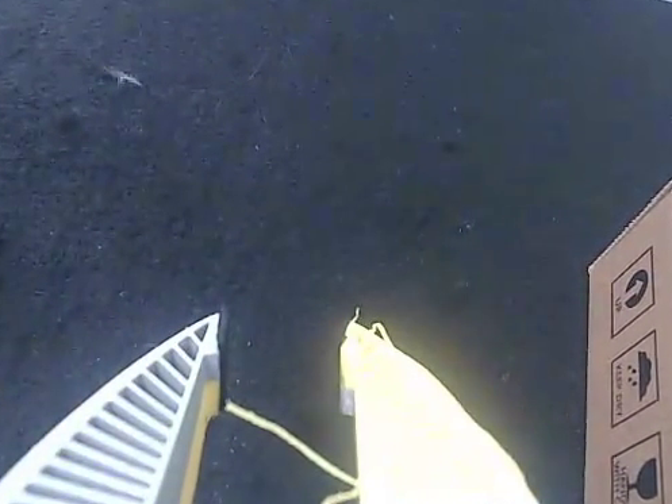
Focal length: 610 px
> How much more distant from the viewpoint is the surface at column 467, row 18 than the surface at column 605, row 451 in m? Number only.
0.136
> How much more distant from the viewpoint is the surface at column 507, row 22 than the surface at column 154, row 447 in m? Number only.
0.244
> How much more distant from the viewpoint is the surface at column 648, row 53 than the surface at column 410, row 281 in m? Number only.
0.112
